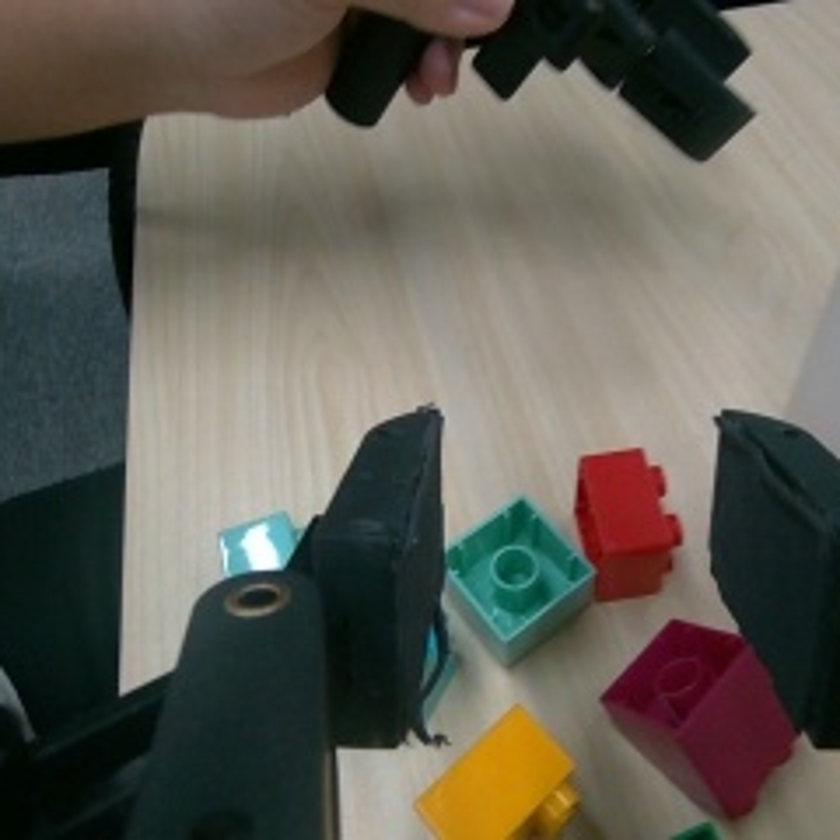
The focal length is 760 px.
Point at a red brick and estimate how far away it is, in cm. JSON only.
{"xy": [621, 523], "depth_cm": 20.3}
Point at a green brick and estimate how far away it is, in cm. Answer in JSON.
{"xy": [519, 579], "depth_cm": 21.4}
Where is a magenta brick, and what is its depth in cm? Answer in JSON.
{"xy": [701, 701], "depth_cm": 17.4}
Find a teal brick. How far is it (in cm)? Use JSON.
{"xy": [260, 540], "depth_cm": 20.0}
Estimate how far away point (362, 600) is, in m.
0.072
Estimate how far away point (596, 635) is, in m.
0.216
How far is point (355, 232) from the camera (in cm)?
32.2
